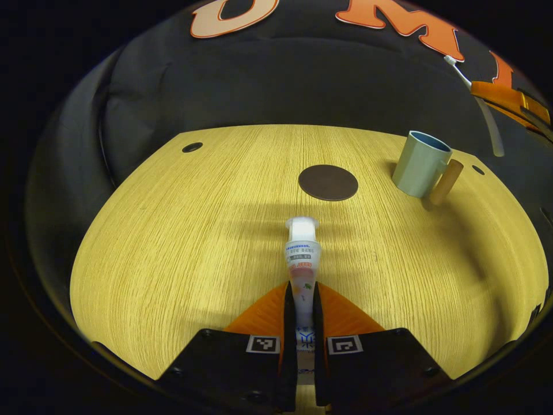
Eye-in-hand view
Work out how far the surface at [352, 221] is from the camera's viewpoint. -> approx. 245 mm
Quick one: depth of the surface at [443, 239]? -> approx. 197 mm
Report the depth value at the surface at [378, 335]. -> approx. 54 mm
Find the depth of the surface at [234, 169]. -> approx. 379 mm
Which one's nearer, the surface at [315, 155] or the surface at [159, 202]? -> the surface at [159, 202]
From where this photo was taken, how far away is the surface at [295, 181]? -> approx. 325 mm
